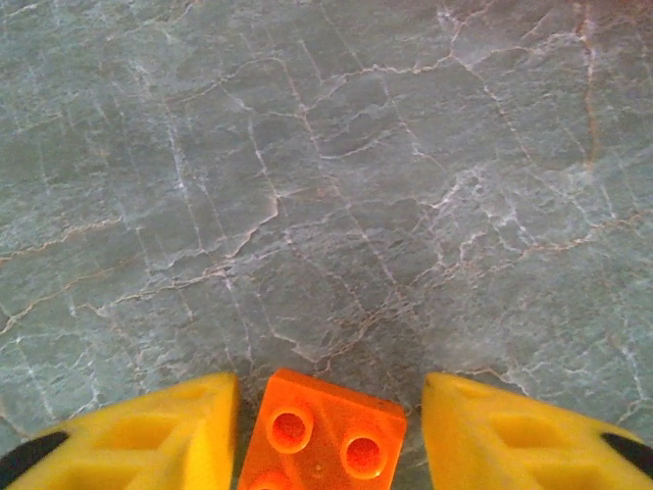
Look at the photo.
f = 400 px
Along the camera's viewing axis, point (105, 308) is 10.2 cm out.
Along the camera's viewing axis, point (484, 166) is 9.7 cm out.
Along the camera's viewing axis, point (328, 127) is 10.1 cm out.
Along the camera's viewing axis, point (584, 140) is 9.6 cm out.
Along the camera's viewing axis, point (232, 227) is 10.1 cm out.
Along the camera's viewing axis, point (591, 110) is 9.6 cm out.
